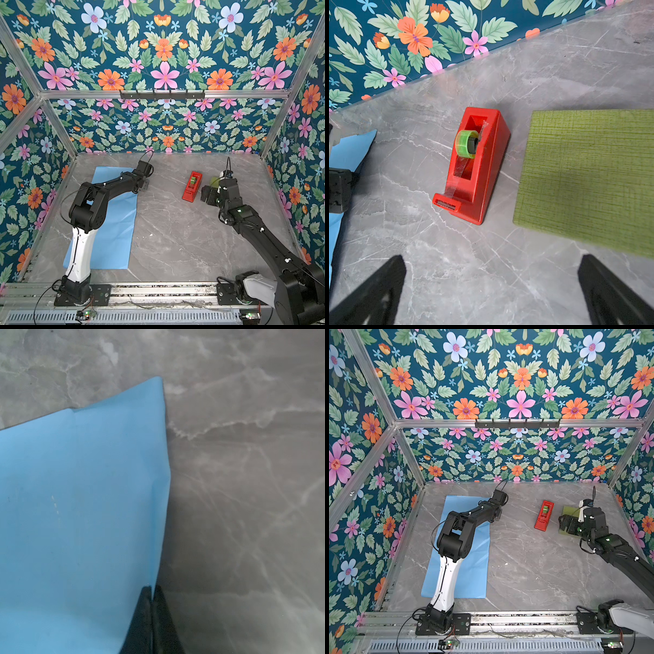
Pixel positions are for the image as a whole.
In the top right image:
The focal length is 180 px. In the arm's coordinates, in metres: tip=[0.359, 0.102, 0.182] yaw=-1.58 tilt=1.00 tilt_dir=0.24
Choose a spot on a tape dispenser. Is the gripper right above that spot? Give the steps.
Tape dispenser: pixel (475, 168)
Going straight down, the gripper lands at: (537, 262)
Offset right in the image ≈ -0.060 m
Offset up in the image ≈ 0.106 m
Image right, in the arm's axes = (cos(yaw), sin(yaw)) = (cos(-1.58), sin(-1.58)) = (-0.009, -1.000)
Image up, in the arm's axes = (-sin(yaw), cos(yaw)) = (1.000, -0.009)
Move = offset right * image right + offset up * image up = -0.060 * (-0.009, -1.000) + 0.106 * (1.000, -0.009) = (0.107, 0.059) m
Target = tip + move = (0.359, 0.102) + (0.107, 0.059) = (0.466, 0.161) m
Distance to move = sqrt(0.107^2 + 0.059^2) = 0.122 m
Lined up (within 0.02 m)? 0.122 >= 0.02, so no
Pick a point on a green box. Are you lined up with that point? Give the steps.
Green box: pixel (597, 182)
Going straight down, the gripper lands at: (537, 262)
Offset right in the image ≈ 0.075 m
Offset up in the image ≈ 0.063 m
Image right, in the arm's axes = (cos(yaw), sin(yaw)) = (cos(-1.58), sin(-1.58)) = (-0.009, -1.000)
Image up, in the arm's axes = (-sin(yaw), cos(yaw)) = (1.000, -0.009)
Move = offset right * image right + offset up * image up = 0.075 * (-0.009, -1.000) + 0.063 * (1.000, -0.009) = (0.062, -0.076) m
Target = tip + move = (0.359, 0.102) + (0.062, -0.076) = (0.421, 0.026) m
Distance to move = sqrt(0.062^2 + (-0.076)^2) = 0.098 m
Lined up (within 0.02 m)? 0.098 >= 0.02, so no
